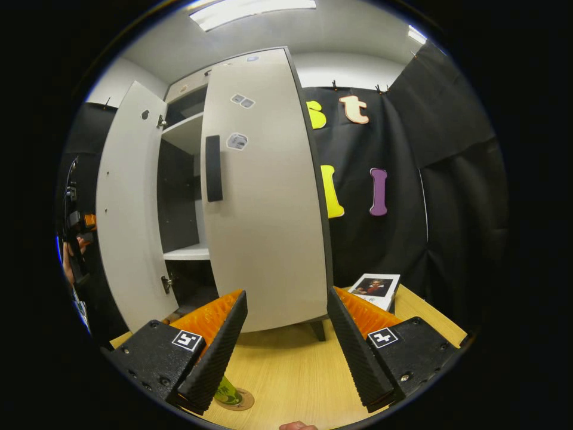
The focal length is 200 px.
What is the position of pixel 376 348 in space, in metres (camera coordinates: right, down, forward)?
(0.041, 0.065, 0.060)

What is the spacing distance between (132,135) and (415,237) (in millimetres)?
1405

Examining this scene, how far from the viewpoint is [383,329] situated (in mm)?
72

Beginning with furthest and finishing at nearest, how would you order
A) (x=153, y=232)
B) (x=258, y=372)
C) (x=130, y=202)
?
(x=153, y=232) → (x=130, y=202) → (x=258, y=372)

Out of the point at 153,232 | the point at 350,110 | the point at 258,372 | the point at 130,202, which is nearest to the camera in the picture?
the point at 258,372

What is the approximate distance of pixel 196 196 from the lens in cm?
79.2

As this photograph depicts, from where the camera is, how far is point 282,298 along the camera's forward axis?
1.260 feet

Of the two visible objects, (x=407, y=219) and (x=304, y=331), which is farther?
(x=407, y=219)

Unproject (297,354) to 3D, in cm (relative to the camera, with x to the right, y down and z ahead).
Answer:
(3.7, 41.5, 39.4)

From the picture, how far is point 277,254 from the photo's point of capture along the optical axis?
38.2 cm

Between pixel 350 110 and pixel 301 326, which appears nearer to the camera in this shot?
pixel 301 326

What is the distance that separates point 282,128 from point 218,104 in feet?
0.533

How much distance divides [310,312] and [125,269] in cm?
48.9

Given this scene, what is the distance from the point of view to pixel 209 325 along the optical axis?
8.8 cm

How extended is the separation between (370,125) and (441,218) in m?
0.715

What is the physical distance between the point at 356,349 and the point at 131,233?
0.571 m

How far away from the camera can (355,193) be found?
3.143ft

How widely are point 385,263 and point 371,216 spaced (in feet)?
1.065

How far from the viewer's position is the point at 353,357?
0.072 m

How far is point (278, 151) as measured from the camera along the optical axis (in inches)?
14.87

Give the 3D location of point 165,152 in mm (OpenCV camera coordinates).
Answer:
(-421, -265, 566)

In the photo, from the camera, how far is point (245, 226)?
1.217ft

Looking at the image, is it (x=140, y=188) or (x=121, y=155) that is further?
(x=140, y=188)
